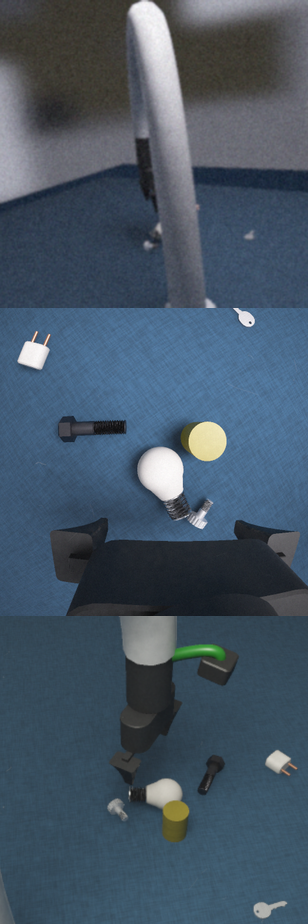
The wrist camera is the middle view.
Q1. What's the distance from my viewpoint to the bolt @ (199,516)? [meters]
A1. 0.252

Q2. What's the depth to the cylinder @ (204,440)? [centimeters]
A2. 20.2

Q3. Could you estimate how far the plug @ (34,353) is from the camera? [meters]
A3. 0.210

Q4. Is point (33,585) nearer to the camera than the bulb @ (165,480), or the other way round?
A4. bulb @ (165,480)

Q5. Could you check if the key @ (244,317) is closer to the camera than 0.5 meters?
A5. yes

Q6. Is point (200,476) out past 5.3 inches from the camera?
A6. yes

